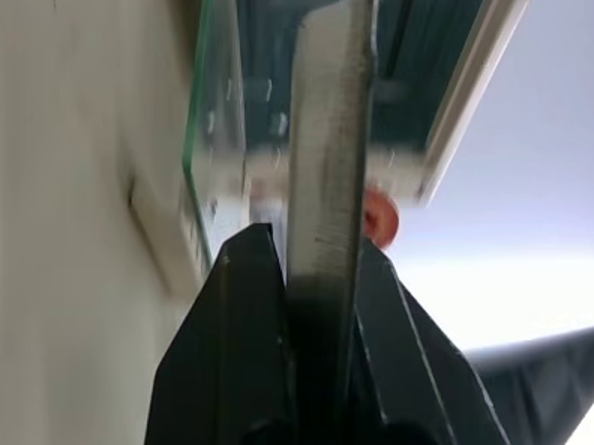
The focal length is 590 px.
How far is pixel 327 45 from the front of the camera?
0.213 feet

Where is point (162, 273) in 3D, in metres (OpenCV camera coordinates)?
(-0.066, 0.025, 0.285)

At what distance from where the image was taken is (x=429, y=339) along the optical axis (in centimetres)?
6.7

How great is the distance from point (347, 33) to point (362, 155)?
0.013 meters

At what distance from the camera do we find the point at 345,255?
2.48 inches

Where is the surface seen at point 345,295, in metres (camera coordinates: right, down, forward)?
(0.005, 0.008, 0.063)

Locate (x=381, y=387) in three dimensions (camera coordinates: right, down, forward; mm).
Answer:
(8, 16, 60)

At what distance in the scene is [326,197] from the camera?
0.213 feet

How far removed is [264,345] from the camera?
0.062 m

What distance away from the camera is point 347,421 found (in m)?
0.064

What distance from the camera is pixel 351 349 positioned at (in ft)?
0.211

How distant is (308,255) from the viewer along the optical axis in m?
0.067

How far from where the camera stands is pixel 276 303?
67 millimetres
